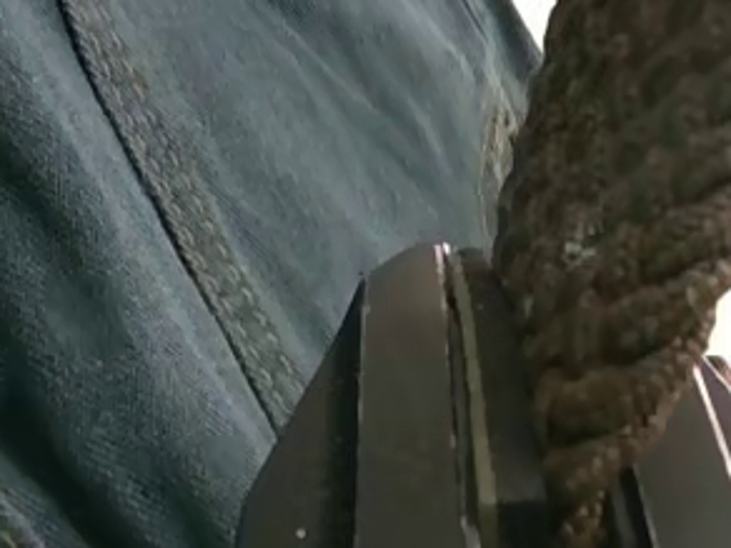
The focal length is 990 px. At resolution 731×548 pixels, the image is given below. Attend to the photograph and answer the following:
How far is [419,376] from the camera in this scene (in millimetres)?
67

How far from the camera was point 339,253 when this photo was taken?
0.586ft

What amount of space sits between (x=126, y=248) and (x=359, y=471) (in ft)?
0.269

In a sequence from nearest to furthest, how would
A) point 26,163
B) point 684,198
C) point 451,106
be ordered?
point 684,198 → point 26,163 → point 451,106

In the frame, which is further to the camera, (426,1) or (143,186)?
(426,1)

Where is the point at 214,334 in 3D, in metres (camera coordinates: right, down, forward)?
(-0.022, 0.009, 0.146)

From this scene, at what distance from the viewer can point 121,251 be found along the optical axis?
13.4cm

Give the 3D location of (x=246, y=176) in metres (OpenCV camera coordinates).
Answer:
(-0.020, -0.016, 0.163)

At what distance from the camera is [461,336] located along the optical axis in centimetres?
7.1

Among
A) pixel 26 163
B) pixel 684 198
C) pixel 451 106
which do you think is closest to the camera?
pixel 684 198

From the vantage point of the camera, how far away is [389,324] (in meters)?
0.072

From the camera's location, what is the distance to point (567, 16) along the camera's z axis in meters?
0.070

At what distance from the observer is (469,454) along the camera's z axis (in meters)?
0.062

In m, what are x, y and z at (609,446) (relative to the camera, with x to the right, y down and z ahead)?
(0.015, 0.011, 0.061)

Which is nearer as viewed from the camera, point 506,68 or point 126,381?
point 126,381

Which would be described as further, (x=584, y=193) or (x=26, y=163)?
(x=26, y=163)

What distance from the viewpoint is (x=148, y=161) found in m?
0.146

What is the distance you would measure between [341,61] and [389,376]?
5.46 inches

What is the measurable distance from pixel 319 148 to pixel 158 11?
0.130ft

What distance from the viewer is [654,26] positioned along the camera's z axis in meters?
0.063

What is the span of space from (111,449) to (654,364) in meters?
0.083

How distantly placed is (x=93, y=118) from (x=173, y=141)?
0.014 metres

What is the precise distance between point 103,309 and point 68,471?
0.021 metres
